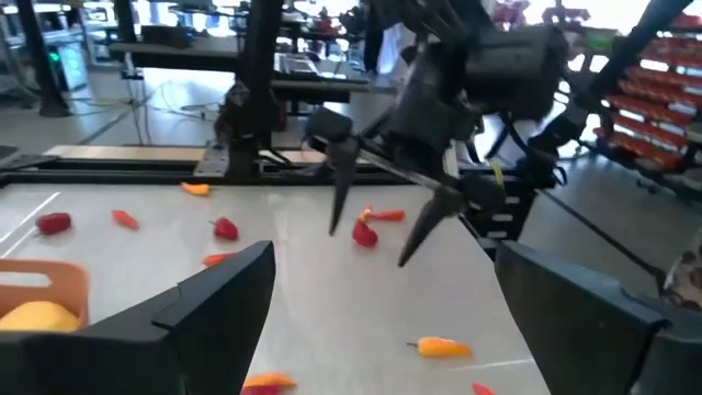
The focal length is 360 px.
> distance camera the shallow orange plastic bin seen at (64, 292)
About 31 centimeters
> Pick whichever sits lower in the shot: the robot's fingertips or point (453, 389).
Point (453, 389)
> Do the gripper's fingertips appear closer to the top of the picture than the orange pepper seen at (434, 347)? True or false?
True
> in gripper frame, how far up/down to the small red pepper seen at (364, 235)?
Down 16 centimeters
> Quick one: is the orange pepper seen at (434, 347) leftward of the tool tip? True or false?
False
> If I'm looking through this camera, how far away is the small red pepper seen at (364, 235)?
About 50 centimeters
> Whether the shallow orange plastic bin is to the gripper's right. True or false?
False
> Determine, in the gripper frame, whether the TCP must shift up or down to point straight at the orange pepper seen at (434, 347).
Down
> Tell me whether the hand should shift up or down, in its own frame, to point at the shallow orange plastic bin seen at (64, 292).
Down
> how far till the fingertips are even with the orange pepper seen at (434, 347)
About 18 centimeters
